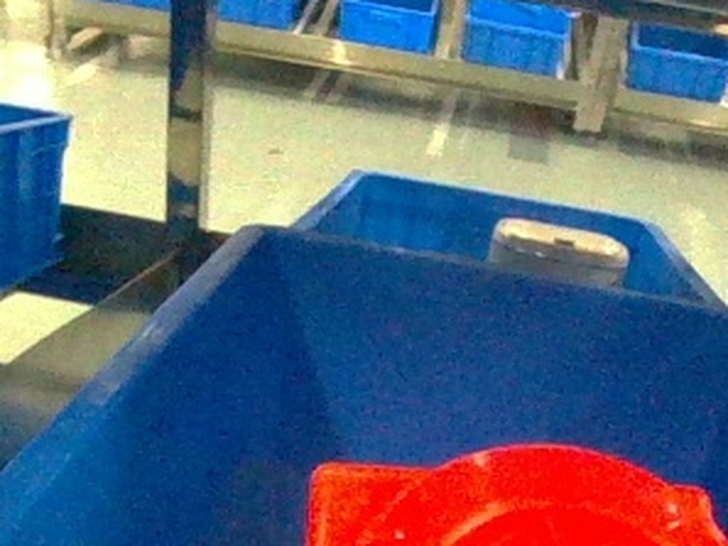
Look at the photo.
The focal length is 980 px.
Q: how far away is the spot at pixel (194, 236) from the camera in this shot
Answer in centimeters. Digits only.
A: 110.5
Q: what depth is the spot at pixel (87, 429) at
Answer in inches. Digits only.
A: 13.9
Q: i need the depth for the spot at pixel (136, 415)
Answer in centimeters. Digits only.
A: 40.0
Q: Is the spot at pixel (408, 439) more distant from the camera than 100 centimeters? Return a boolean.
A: false
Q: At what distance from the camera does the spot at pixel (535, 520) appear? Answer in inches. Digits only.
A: 2.6
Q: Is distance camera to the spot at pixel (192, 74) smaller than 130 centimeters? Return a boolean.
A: true
